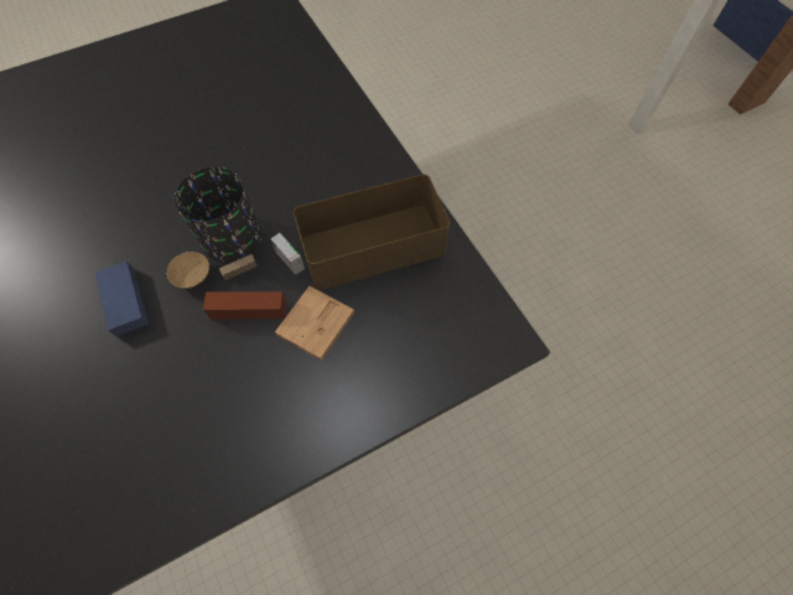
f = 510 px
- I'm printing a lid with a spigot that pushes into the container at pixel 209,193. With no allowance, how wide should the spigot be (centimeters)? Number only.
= 13.4
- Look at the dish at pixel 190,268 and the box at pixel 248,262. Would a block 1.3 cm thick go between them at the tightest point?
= Yes
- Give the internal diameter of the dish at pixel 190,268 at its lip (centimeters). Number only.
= 8.6
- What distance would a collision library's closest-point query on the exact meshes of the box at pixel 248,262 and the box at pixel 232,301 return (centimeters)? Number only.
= 5.2
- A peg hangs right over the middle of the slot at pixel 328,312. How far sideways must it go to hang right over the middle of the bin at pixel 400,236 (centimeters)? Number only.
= 19.4
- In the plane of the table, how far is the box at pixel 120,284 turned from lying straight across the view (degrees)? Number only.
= 65
